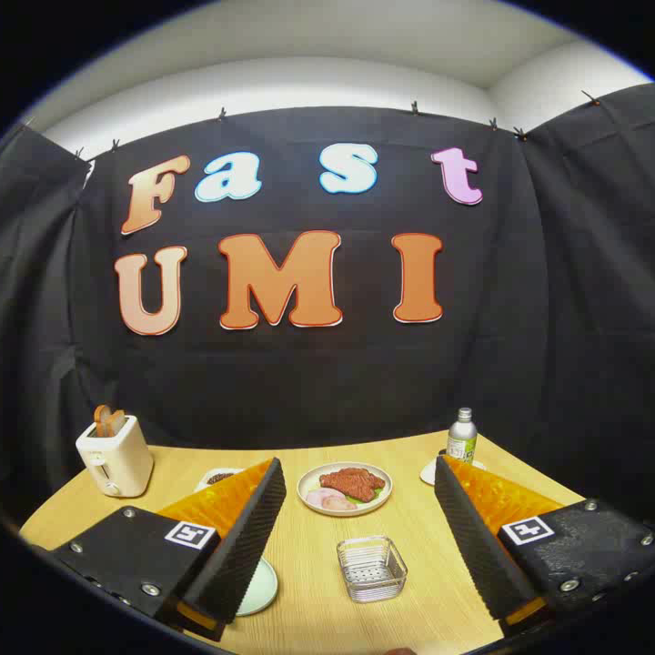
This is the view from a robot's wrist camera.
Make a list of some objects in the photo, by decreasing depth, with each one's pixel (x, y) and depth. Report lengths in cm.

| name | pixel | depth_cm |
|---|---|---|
| orange letter | [418, 304] | 86.5 |
| pink letter | [454, 166] | 84.1 |
| orange letter | [307, 267] | 80.0 |
| blue letter | [350, 167] | 79.0 |
| blue letter | [233, 176] | 73.6 |
| orange letter | [128, 267] | 71.2 |
| orange letter | [157, 182] | 68.9 |
| plate with food | [343, 488] | 52.8 |
| bottle | [462, 436] | 51.9 |

